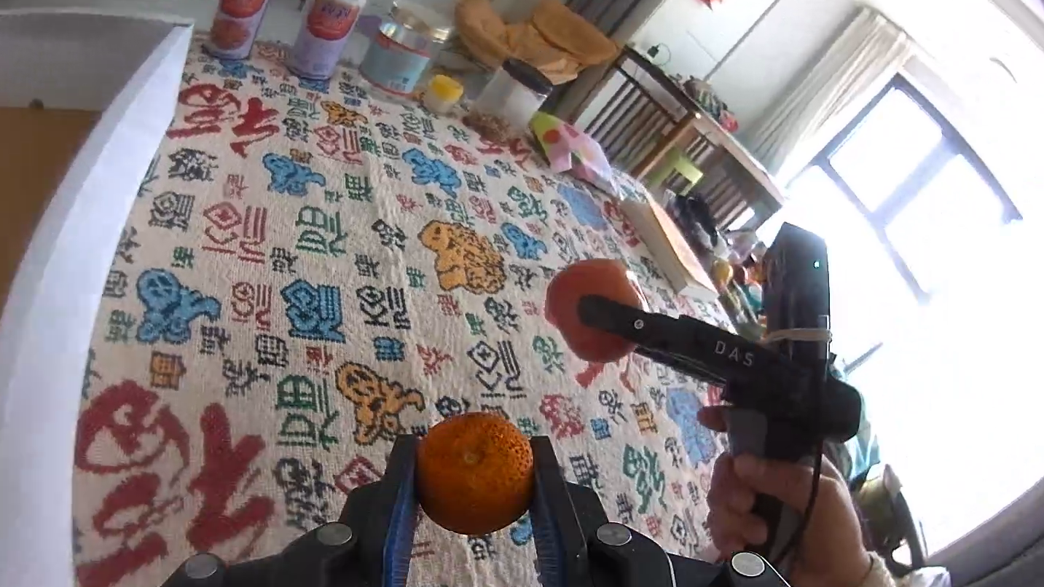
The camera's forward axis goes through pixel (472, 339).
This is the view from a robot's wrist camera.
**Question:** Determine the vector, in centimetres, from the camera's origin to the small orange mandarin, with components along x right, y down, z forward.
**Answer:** (0.1, 3.0, 10.6)

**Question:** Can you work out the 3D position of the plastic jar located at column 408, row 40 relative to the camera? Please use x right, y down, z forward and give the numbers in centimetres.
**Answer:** (-7.6, -36.4, 46.9)

